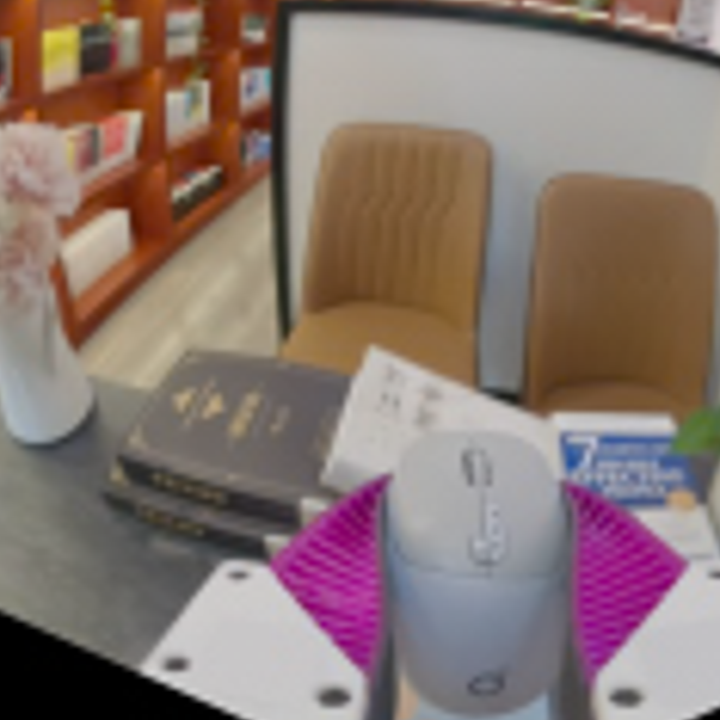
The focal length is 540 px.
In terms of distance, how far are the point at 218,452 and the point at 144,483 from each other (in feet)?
0.271

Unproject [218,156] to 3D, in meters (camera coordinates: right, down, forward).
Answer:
(-0.909, -1.190, 3.059)

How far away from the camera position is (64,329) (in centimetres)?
184.9

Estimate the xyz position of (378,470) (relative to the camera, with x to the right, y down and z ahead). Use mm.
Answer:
(11, 83, 396)

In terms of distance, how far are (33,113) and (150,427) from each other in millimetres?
1576

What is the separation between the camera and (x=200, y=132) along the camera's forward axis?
264.4 cm

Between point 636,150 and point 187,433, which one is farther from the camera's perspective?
point 636,150

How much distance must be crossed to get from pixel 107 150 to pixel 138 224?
49.5cm

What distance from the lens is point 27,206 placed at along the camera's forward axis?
0.379m

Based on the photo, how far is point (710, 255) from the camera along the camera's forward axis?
907mm

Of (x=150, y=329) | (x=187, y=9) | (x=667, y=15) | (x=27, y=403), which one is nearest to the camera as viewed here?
(x=27, y=403)

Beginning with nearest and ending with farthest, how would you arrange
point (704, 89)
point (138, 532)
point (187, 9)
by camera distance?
point (138, 532) → point (704, 89) → point (187, 9)

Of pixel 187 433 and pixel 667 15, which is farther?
pixel 667 15

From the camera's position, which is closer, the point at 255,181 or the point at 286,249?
the point at 286,249

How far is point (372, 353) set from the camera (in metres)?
0.495

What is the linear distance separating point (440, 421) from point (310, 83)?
1089 mm

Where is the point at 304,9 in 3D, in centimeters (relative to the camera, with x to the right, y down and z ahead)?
(-17.7, -84.5, 112.4)

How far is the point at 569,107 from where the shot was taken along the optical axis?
1112 mm

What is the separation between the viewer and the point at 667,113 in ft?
3.458

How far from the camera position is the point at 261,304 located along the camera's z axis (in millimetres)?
2303

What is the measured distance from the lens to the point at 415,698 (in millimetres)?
335

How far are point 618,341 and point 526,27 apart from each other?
75.6cm

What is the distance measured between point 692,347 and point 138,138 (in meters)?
2.322
